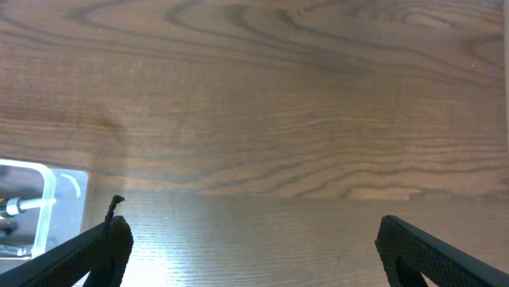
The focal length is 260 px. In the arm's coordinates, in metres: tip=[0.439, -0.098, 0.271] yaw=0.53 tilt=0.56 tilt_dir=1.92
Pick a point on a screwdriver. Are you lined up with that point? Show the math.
Screwdriver: at (14, 206)
Going straight down, the gripper lands at: (231, 190)
Gap right in the picture ≈ -0.285 m
Gap up in the picture ≈ -0.020 m
Picture right, in the arm's axes = (cos(yaw), sin(yaw)) = (cos(0.53), sin(0.53)) = (0.863, 0.506)
Picture up, in the arm's axes = (-sin(yaw), cos(yaw)) = (-0.506, 0.863)
Move = gap right × picture right + gap up × picture up = -0.285 × (0.863, 0.506) + (-0.020) × (-0.506, 0.863) = (-0.236, -0.161) m
Target = tip + move = (0.439, -0.098) + (-0.236, -0.161) = (0.203, -0.259) m
Length of the move = √((-0.236)² + (-0.161)²) = 0.286 m
Lined up (within 0.02 m)? 0.286 ≥ 0.02, so no
